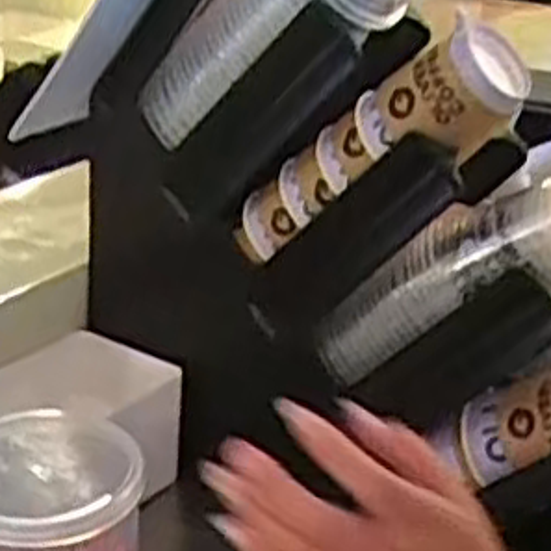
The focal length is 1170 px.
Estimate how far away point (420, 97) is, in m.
0.79
